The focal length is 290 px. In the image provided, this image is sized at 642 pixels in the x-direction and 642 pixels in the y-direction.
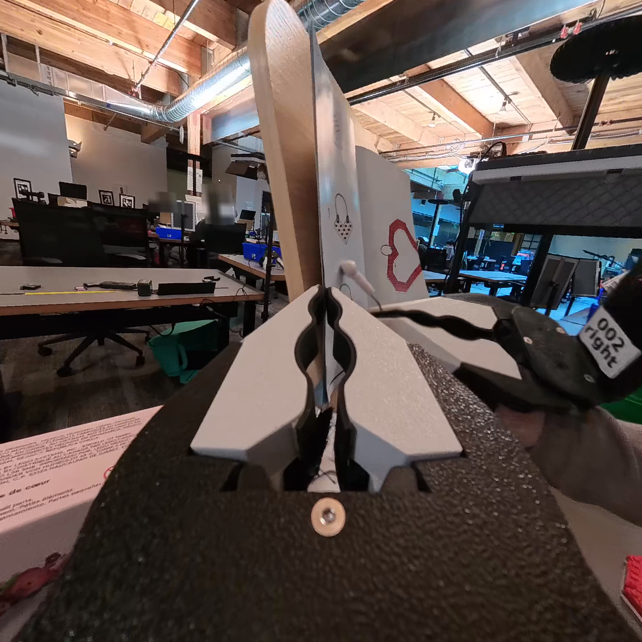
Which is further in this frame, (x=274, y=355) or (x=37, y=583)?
(x=37, y=583)

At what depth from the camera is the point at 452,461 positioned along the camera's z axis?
6.3cm

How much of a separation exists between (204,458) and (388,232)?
0.24 metres

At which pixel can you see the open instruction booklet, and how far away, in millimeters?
(338, 184), 152 millimeters

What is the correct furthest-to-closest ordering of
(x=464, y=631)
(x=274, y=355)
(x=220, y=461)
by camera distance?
1. (x=274, y=355)
2. (x=220, y=461)
3. (x=464, y=631)

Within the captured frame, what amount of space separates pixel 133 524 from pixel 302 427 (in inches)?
1.42

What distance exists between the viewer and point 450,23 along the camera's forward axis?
1968mm

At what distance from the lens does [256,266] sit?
1.81 m

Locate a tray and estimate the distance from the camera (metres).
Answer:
[567, 198], 0.430 metres

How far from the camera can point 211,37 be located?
3.44 meters

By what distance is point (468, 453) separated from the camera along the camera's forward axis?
0.06 m

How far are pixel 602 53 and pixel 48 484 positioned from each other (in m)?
2.02

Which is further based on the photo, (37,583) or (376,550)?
(37,583)

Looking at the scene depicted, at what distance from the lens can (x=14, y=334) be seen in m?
1.09

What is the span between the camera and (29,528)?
0.376ft

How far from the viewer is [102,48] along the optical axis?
14.631ft

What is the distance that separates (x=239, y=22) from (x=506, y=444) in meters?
5.17

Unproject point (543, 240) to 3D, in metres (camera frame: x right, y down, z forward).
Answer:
(1.080, -0.392, 1.363)

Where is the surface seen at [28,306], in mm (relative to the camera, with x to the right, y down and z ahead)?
(-1024, -54, 1020)
